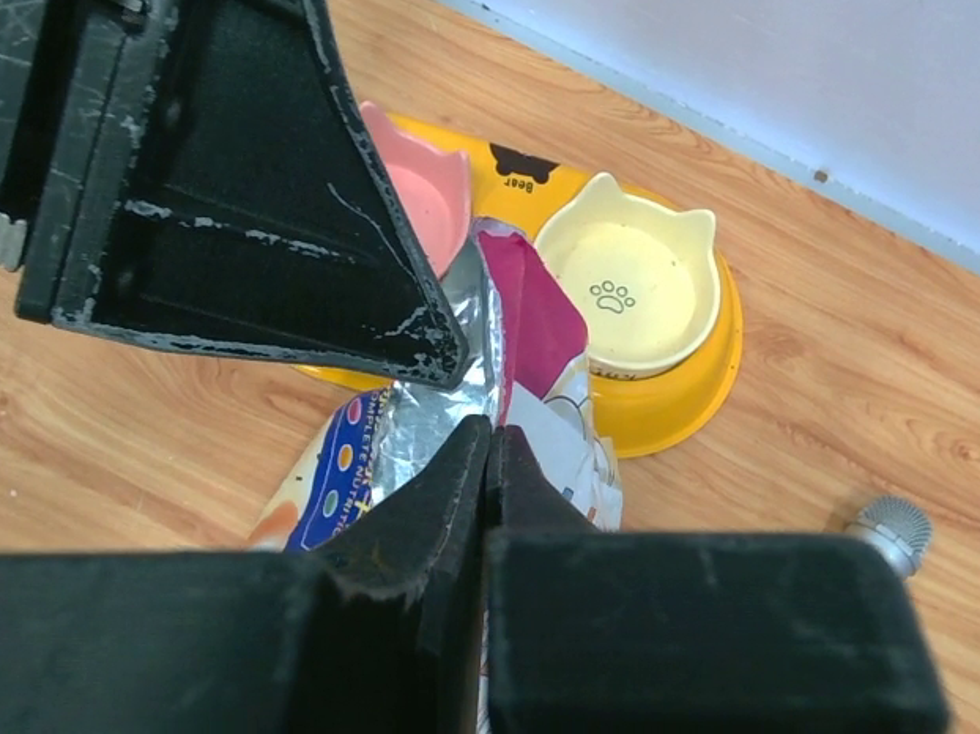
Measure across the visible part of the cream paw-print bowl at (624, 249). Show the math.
True span ~ 13.2 cm
Edges: (598, 173), (684, 358)
Span in pixels = sqrt((684 - 598)**2 + (358 - 173)**2) = 204 px
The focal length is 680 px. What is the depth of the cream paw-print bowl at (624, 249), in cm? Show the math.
Distance = focal length * true span / span in pixels = 680 * 13.2 / 204 = 44.0 cm
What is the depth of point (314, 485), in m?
0.298
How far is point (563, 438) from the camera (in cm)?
19.7
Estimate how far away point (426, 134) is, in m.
0.469
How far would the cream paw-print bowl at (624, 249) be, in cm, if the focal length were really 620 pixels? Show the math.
Distance = focal length * true span / span in pixels = 620 * 13.2 / 204 = 40.1 cm
